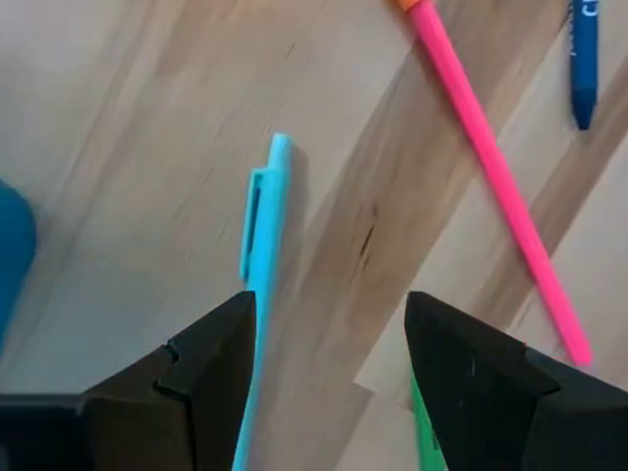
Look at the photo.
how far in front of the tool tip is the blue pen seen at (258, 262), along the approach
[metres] 0.037 meters
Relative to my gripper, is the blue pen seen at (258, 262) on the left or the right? Left
